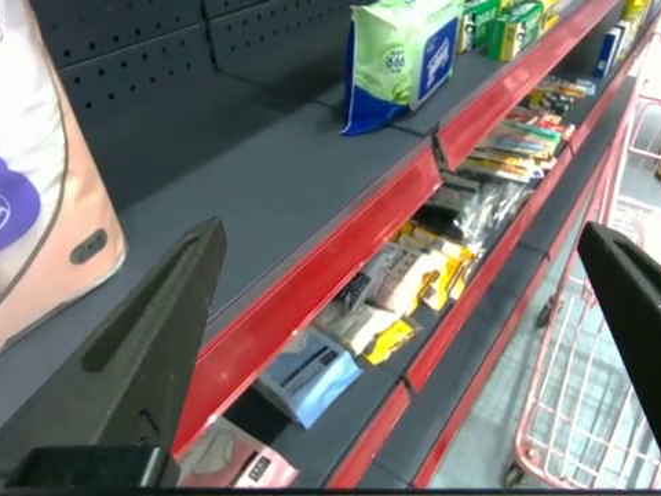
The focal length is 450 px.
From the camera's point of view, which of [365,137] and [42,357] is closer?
[42,357]

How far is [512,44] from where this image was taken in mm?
538

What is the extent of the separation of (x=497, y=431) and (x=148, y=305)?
4.020 feet

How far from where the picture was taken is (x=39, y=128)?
0.807ft

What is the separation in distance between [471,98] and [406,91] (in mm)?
97

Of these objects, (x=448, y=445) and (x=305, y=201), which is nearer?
(x=305, y=201)

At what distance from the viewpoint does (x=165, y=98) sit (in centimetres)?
52.6

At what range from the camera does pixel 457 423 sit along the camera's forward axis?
1.050m

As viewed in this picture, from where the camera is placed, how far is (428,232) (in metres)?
0.884

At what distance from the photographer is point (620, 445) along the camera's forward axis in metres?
1.033

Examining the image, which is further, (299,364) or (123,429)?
(299,364)

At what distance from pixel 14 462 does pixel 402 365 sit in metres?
0.701

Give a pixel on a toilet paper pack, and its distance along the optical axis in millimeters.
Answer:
(0, 207), 245 millimeters

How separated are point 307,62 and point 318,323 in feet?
1.314

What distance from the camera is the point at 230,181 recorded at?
38.8cm

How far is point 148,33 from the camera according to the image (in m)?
0.520

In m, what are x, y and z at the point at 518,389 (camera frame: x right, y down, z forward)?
(0.521, 0.393, 1.203)

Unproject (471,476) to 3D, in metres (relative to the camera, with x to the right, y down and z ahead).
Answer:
(0.344, 0.556, 1.061)
